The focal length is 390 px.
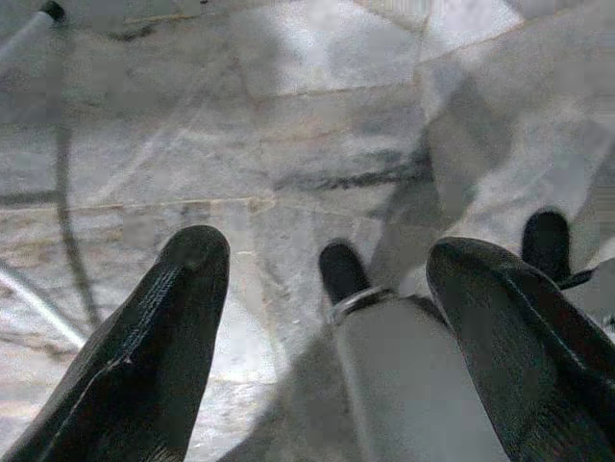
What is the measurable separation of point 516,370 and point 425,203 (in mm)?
587

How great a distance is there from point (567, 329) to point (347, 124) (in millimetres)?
603

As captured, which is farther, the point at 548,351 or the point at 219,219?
the point at 219,219

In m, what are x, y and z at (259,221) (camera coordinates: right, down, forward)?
(-0.083, -0.014, 0.647)

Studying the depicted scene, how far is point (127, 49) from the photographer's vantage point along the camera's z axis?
2.147 ft

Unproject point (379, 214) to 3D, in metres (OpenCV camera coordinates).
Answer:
(0.112, -0.026, 0.636)

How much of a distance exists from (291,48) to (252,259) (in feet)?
1.152

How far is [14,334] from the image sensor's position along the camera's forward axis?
666 millimetres

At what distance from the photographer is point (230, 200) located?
64.9cm

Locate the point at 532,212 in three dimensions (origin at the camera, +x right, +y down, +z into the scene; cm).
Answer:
(35.8, -2.9, 62.3)

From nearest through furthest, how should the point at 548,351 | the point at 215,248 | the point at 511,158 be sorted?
the point at 548,351, the point at 215,248, the point at 511,158

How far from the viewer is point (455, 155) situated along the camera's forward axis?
62.6 centimetres

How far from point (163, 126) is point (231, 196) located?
164 mm

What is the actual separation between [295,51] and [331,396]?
1.870 feet

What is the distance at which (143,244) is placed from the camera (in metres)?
0.661

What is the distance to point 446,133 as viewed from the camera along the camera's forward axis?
62.6cm

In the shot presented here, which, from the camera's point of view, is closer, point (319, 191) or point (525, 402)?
point (525, 402)

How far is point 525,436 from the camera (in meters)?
0.066

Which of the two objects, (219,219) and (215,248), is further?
(219,219)

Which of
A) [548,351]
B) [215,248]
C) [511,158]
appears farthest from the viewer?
[511,158]

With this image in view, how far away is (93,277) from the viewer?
0.660 metres

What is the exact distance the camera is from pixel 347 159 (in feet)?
2.087

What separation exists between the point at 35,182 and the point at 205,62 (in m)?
0.363
